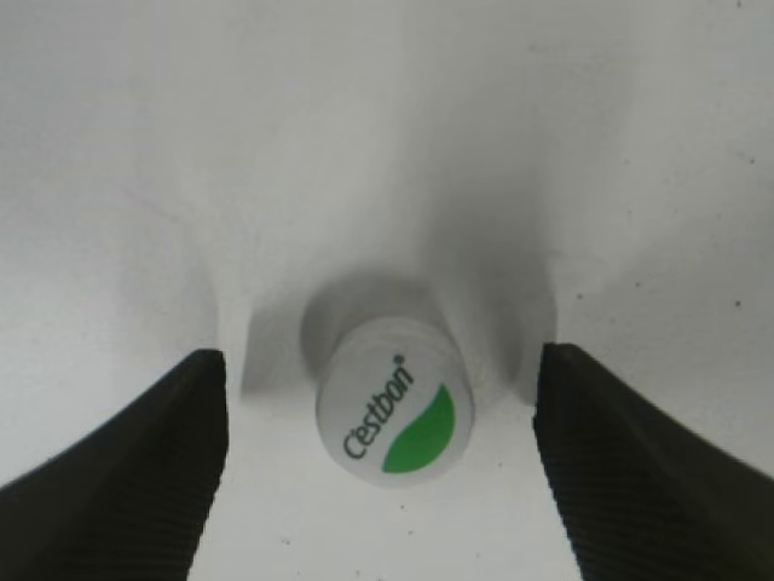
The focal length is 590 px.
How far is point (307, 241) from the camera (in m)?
0.12
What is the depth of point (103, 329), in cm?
12.5
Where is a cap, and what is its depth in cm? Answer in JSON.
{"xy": [394, 410], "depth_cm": 10.7}
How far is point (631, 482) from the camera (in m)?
0.08
